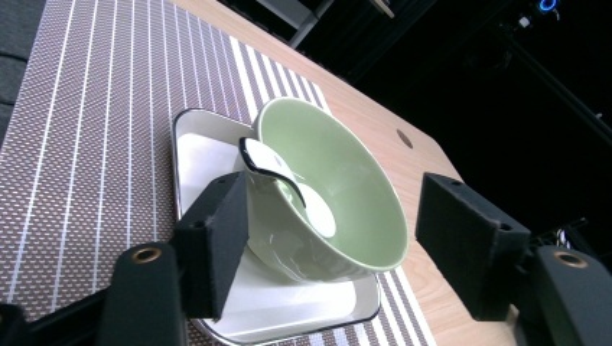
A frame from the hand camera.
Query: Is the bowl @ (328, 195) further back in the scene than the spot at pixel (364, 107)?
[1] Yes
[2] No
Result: 2
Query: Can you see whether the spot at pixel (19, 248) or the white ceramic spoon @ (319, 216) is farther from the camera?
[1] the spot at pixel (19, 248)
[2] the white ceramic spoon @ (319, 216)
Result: 2
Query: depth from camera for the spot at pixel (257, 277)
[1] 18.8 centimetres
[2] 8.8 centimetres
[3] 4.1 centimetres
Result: 1
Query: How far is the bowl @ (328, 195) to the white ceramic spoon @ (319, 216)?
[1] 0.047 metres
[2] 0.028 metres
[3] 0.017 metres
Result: 2
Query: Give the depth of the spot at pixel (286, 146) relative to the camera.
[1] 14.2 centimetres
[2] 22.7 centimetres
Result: 2
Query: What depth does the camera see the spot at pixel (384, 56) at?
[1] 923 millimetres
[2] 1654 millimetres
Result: 2
